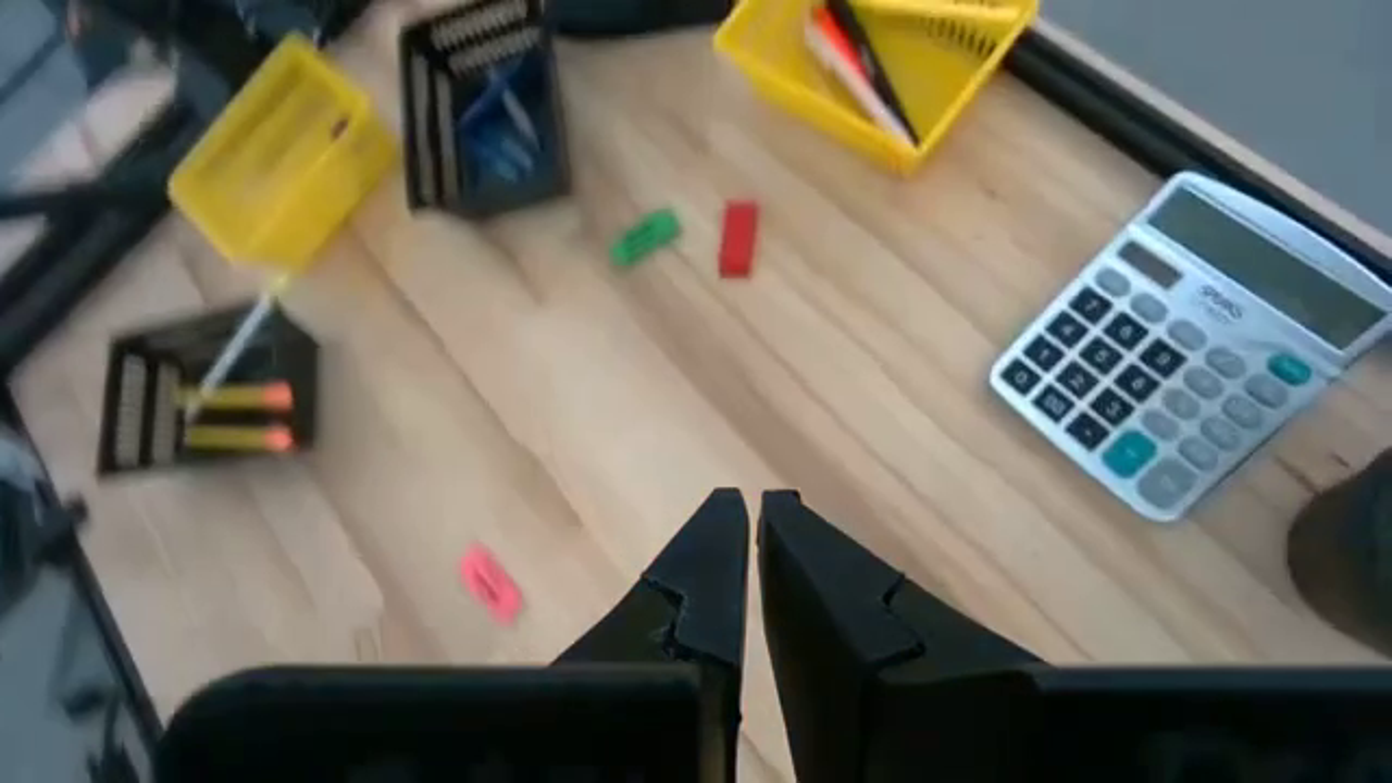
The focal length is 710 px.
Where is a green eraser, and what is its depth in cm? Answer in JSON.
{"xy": [655, 231], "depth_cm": 47.3}
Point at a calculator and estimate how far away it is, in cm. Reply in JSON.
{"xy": [1221, 312], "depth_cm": 35.1}
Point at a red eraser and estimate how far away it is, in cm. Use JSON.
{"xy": [742, 209], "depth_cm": 45.9}
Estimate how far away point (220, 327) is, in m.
0.513
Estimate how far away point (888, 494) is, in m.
0.401
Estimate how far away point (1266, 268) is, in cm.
34.1
